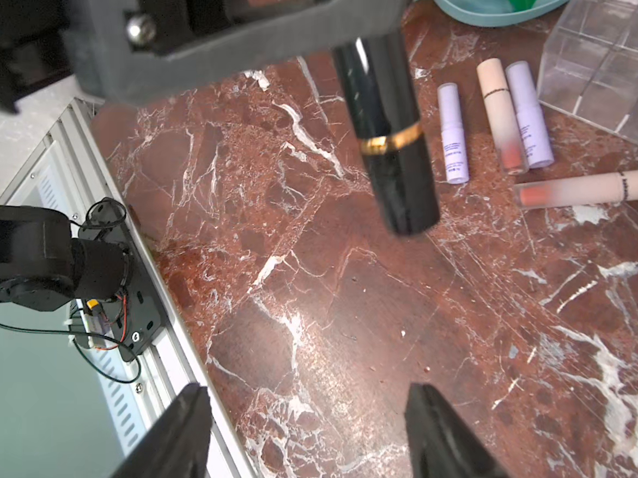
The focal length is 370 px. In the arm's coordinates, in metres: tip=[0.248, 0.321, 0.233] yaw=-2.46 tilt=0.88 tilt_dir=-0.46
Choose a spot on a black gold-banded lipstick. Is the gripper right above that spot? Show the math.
Black gold-banded lipstick: at (395, 137)
Where the gripper would land: (437, 343)
Gap right in the image: about 0.027 m, after correcting for the viewing angle (in raw pixels, the point is left of the landing spot)
Gap up in the image: about 0.063 m
Image right, in the arm's axes = (cos(yaw), sin(yaw)) = (cos(-2.46), sin(-2.46)) = (-0.777, -0.630)
Image up, in the arm's axes = (-sin(yaw), cos(yaw)) = (0.630, -0.777)
Move = gap right * image right + gap up * image up = 0.027 * (-0.777, -0.630) + 0.063 * (0.630, -0.777) = (0.019, -0.066) m
Target = tip + move = (0.248, 0.321) + (0.019, -0.066) = (0.267, 0.255) m
Length of the move = sqrt(0.019^2 + (-0.066)^2) = 0.069 m
Lined up (within 0.02 m)? 0.069 >= 0.02, so no
